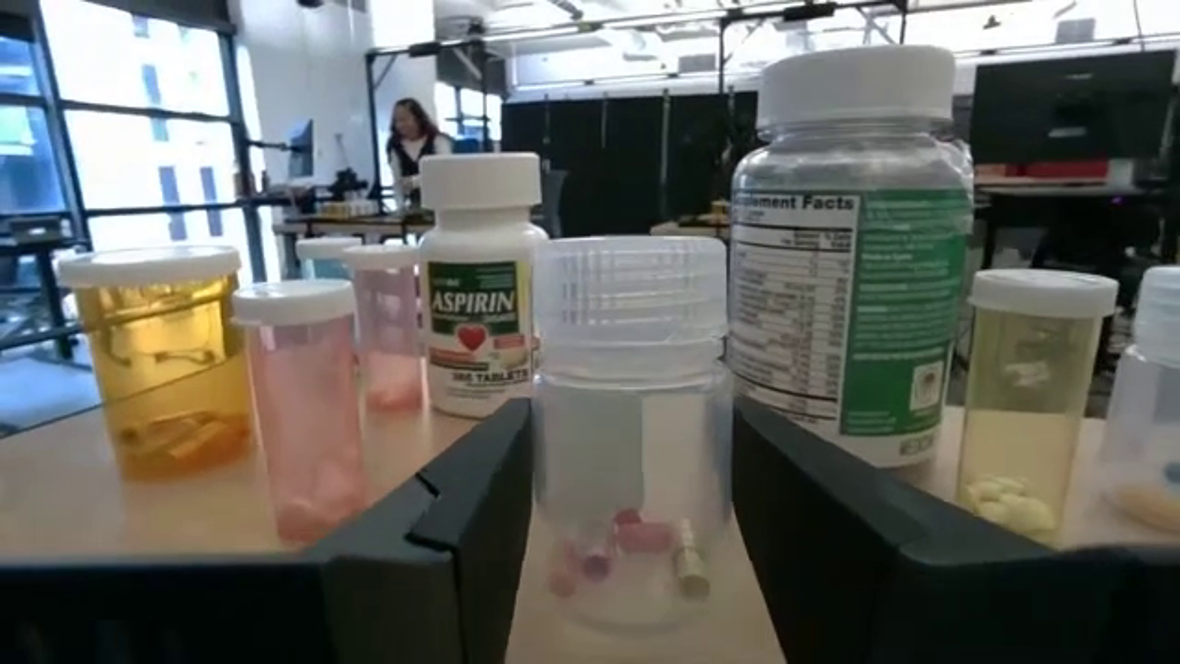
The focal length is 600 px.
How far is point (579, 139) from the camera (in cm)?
390.4
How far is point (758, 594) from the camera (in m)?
0.13
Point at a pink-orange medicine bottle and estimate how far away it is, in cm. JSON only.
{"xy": [292, 314], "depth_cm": 13.4}
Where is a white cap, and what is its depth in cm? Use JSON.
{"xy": [871, 82], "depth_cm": 14.3}
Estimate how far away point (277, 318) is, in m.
0.13
